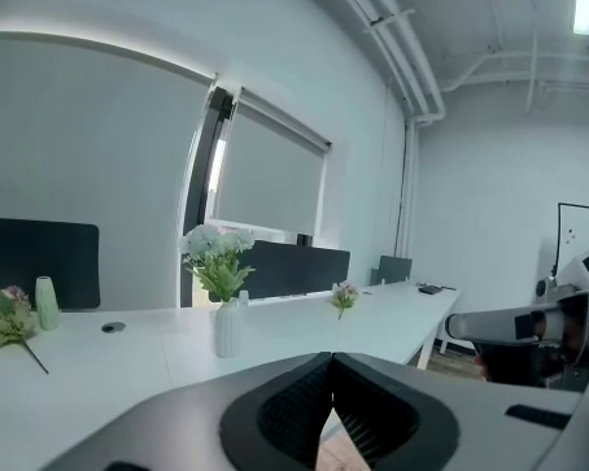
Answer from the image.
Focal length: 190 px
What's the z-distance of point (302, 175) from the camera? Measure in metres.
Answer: about 1.25m
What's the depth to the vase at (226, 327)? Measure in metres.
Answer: about 0.38m
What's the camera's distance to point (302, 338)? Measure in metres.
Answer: about 0.51m
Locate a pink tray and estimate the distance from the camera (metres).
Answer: pink tray not found
